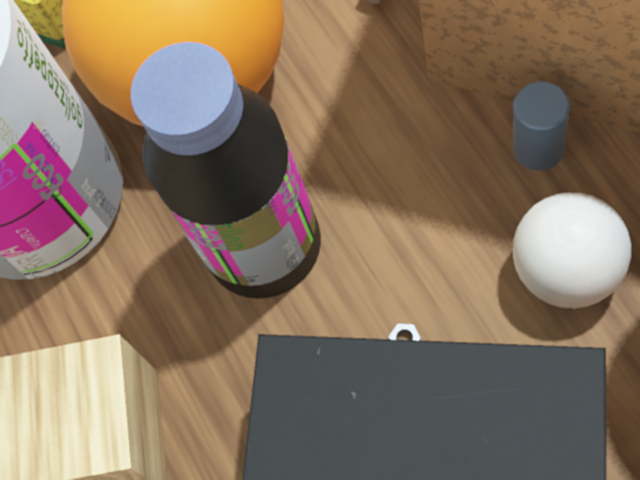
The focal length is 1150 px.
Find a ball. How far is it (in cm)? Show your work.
Location: (571, 250)
Opposite edges: (513, 250), (630, 250)
Apparent size = 630 - 513 = 117 px
Physical size ~ 3.9 cm
Depth = focal length * physical size / apparent size = 1150 * 3.9 / 117 = 38.3 cm
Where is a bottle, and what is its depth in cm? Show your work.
Location: (225, 171)
Opposite edges: (167, 207), (283, 132)
Apparent size = sqrt((283 - 167)**2 + (207 - 132)**2) = 138 px
Physical size ~ 4.3 cm
Depth = focal length * physical size / apparent size = 1150 * 4.3 / 138 = 35.8 cm
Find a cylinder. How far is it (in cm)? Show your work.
Location: (540, 125)
Opposite edges: (513, 123), (566, 128)
Apparent size = sqrt((566 - 513)**2 + (128 - 123)**2) = 53 px
Physical size ~ 1.9 cm
Depth = focal length * physical size / apparent size = 1150 * 1.9 / 53 = 41.2 cm
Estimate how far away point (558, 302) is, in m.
0.391
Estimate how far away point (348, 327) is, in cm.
42.0
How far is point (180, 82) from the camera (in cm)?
32.9
